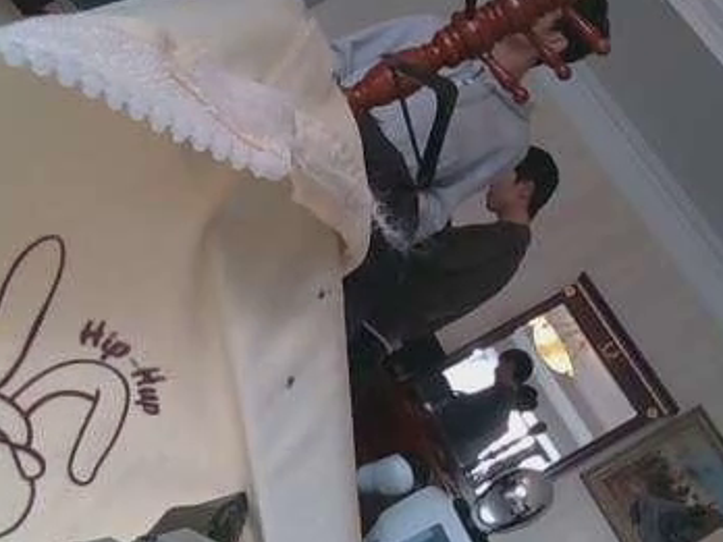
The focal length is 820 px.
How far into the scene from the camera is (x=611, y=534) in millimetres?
3312

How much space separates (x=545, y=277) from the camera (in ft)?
12.417

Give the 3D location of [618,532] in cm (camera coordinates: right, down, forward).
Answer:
(107.8, 110.0, 330.1)

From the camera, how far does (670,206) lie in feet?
12.507

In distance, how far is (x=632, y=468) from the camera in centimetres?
338.2

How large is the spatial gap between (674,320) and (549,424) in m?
0.748

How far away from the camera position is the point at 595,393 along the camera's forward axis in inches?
138.09

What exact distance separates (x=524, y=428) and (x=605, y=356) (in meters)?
0.489

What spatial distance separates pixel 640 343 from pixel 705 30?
4.459 ft

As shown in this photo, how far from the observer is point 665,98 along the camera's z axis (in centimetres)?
349.1

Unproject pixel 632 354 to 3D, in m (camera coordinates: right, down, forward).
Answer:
(1.198, 0.368, 3.522)

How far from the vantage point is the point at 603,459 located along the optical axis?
11.195 ft

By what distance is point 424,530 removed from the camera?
79.86 inches

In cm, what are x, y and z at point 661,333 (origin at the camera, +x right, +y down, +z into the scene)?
(135.4, 28.1, 359.1)

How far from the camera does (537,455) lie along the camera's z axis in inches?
136.62

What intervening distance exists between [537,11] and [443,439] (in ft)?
7.800
